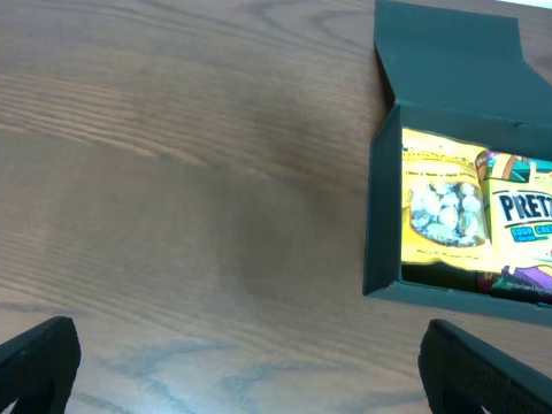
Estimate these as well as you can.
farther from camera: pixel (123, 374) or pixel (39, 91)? pixel (39, 91)
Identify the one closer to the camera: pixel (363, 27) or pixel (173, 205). pixel (173, 205)
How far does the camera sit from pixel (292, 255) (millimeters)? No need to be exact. about 393 mm
